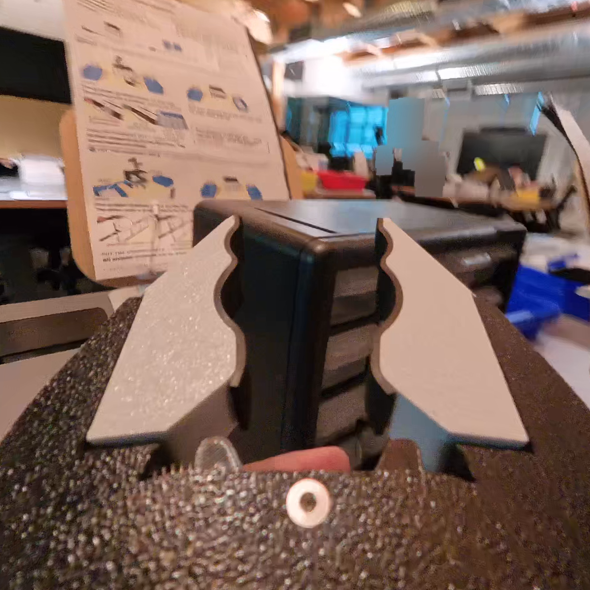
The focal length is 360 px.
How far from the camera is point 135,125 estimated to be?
1.499ft

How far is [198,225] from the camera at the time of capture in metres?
0.285

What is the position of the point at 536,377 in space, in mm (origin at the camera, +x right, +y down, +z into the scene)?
(49, 16, 73)

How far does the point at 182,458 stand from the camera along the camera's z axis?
6.9 cm

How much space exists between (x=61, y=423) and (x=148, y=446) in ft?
0.057

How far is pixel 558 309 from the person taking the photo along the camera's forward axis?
58.9cm

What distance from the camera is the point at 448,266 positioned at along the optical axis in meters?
0.254

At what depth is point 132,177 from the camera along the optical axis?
0.450 meters

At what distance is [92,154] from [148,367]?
17.74 inches

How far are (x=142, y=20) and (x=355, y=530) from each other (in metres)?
0.663

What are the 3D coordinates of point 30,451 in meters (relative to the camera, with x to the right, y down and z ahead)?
(-0.044, 0.025, 0.065)

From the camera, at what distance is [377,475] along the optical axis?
0.057 metres

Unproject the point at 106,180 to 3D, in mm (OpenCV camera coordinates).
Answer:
(-229, -144, 433)

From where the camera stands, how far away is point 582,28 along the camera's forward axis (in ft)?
13.671

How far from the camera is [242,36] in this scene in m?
0.601
